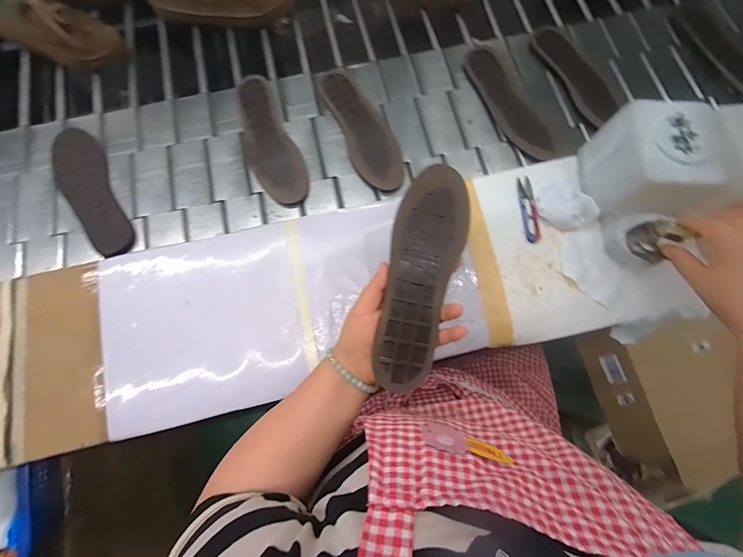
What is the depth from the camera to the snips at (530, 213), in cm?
49.1
